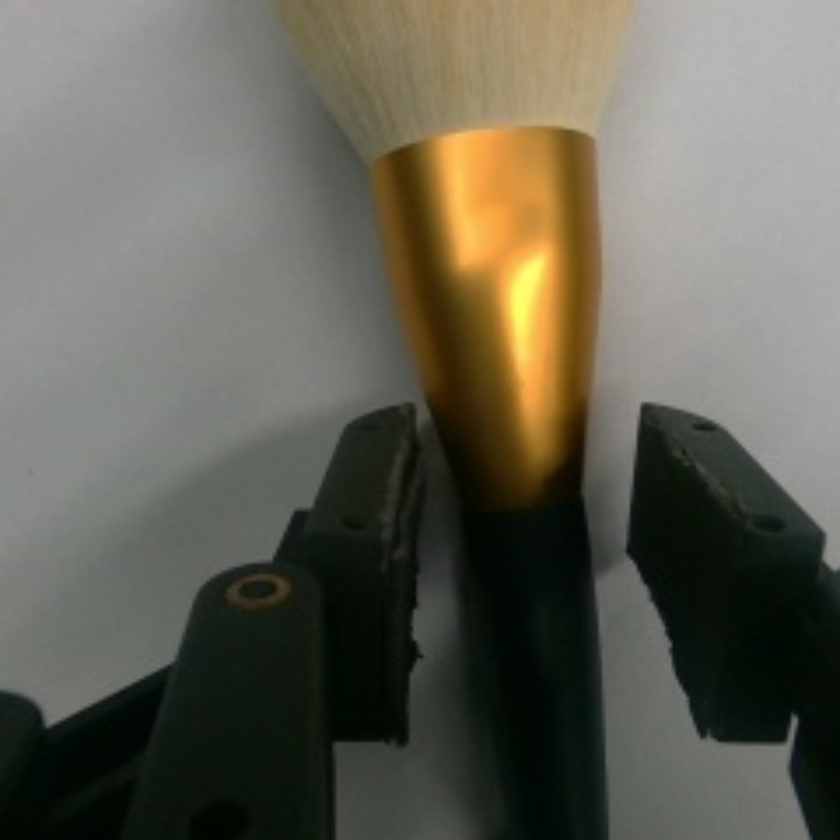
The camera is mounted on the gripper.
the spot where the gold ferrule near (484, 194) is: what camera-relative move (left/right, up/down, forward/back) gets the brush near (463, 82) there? 2 millimeters to the right, then 10 millimeters down, then 3 millimeters forward
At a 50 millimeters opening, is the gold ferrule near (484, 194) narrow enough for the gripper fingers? Yep
